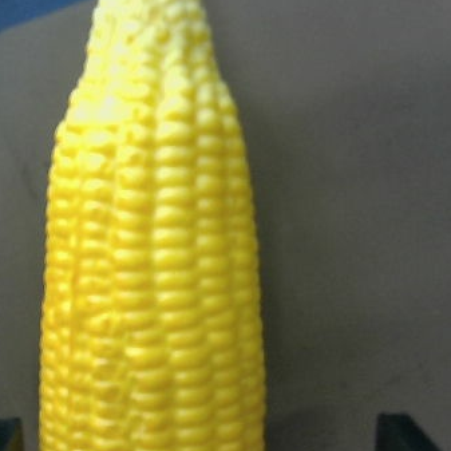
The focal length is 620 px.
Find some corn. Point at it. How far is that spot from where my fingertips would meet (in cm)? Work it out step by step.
Where the fingertips would meet: at (194, 434), depth: about 16.0 cm
Corn: at (153, 378), depth: about 11.9 cm
Forward = object depth - fingertip depth = 11.9 - 16.0 = -4.1 cm
Right of the fingertips: about -1.1 cm
Down from the fingertips: about -2.6 cm
Straight-line distance = sqrt(forward^2 + right^2 + down^2) = sqrt((-4.1)^2 + (-1.1)^2 + (-2.6)^2) = 5.0 cm
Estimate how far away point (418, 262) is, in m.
0.153
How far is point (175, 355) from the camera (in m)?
0.118
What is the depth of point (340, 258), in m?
0.154
